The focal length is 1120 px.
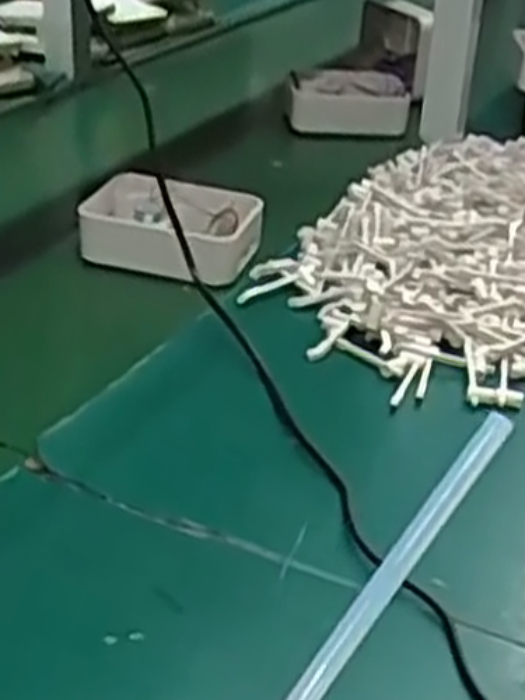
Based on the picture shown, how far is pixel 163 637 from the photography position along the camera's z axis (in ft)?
1.701

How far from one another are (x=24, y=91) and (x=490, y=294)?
2.141ft

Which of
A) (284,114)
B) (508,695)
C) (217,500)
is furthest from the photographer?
(284,114)

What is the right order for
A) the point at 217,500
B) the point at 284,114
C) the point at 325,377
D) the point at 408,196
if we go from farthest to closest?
the point at 284,114 > the point at 408,196 > the point at 325,377 > the point at 217,500

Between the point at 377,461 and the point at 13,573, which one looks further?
the point at 377,461

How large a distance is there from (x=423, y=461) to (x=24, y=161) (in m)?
0.746

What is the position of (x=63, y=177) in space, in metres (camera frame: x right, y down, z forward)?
(-0.224, -0.194, 1.319)

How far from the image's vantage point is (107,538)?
0.589 meters

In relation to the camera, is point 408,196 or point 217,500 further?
point 408,196

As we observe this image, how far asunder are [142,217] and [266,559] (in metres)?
0.400

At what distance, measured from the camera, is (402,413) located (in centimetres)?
72.0

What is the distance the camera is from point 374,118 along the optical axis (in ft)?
4.025

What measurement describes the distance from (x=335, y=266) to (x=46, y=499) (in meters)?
0.347

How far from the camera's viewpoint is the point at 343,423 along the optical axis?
0.702 metres

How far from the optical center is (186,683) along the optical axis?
1.618 feet

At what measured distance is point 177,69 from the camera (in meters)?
1.603

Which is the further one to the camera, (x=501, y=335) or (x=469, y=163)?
(x=469, y=163)

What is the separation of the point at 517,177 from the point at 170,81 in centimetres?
69.6

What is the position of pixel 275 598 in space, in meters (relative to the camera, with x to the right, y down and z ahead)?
(0.006, 0.124, 0.555)

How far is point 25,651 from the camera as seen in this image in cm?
50.8

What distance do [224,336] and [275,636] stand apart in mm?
278

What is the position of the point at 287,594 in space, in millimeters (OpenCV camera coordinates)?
(13, 123, 559)

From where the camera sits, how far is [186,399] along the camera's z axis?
0.697m
